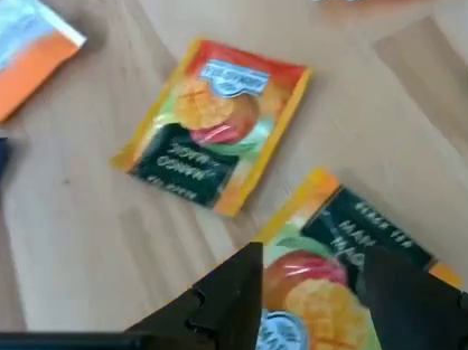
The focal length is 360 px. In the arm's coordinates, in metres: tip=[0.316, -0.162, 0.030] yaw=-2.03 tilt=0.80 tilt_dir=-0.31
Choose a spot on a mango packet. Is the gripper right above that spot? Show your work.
Mango packet: at (312, 298)
Spot straight below the gripper: (326, 279)
Gap right in the picture ~ -0.005 m
Gap up in the picture ~ -0.007 m
Picture right, in the arm's axes = (cos(yaw), sin(yaw)) = (cos(-2.03), sin(-2.03)) = (-0.443, -0.896)
Picture up, in the arm's axes = (-sin(yaw), cos(yaw)) = (0.896, -0.443)
Move = gap right * picture right + gap up * picture up = -0.005 * (-0.443, -0.896) + (-0.007) * (0.896, -0.443) = (-0.004, 0.008) m
Goal = tip + move = (0.316, -0.162) + (-0.004, 0.008) = (0.312, -0.154) m
Length of the move = sqrt((-0.004)**2 + 0.008**2) = 0.009 m
Lined up (within 0.02 m)? 0.009 < 0.02, so yes
